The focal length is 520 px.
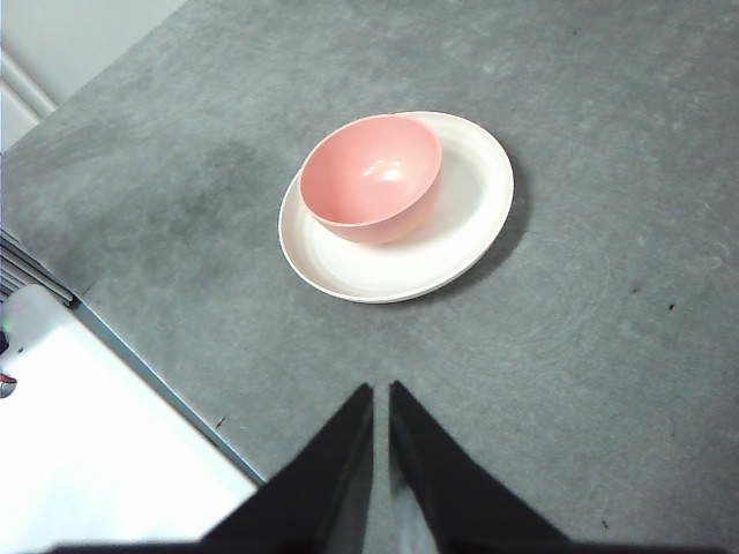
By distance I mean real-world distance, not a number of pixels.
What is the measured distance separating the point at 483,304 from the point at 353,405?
0.285 metres

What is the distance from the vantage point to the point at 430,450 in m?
0.088

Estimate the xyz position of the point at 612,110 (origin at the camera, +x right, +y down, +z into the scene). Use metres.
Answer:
(0.201, -0.142, 0.449)

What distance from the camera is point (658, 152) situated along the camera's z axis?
1.354 ft

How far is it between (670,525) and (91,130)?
2.313 feet

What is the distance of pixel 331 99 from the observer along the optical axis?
56.0 centimetres

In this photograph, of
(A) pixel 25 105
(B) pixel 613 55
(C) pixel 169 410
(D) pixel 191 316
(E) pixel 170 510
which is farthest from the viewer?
(A) pixel 25 105

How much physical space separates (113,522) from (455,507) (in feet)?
1.247

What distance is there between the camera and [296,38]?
64.1 cm

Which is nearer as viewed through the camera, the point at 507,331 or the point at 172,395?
the point at 507,331

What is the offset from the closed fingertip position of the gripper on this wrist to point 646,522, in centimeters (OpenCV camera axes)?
(14.6, 10.7, 16.5)

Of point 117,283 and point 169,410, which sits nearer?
point 169,410

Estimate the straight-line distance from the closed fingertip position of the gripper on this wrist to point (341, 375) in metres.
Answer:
0.265

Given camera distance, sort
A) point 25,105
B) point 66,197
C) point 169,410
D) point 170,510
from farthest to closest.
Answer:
point 25,105 → point 66,197 → point 169,410 → point 170,510

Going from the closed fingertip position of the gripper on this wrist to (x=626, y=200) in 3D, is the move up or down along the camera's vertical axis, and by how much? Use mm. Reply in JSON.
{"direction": "up", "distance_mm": 87}

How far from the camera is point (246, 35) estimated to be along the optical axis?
2.218ft

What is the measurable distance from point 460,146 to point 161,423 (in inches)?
13.10

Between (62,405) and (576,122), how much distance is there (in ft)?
1.620

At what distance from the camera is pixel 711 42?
461mm

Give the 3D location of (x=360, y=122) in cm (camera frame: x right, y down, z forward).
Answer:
(-1.5, -12.9, 44.0)

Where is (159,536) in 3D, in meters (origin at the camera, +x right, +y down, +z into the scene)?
(-0.147, 0.176, 0.353)

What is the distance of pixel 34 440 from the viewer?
1.379 ft

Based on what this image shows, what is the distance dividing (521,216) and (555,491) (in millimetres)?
205

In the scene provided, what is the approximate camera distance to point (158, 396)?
1.365 ft

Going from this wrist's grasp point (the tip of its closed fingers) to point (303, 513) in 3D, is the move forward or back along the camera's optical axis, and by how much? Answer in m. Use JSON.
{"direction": "back", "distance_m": 0.051}

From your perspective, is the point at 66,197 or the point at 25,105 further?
the point at 25,105

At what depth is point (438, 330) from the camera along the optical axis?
0.381 metres
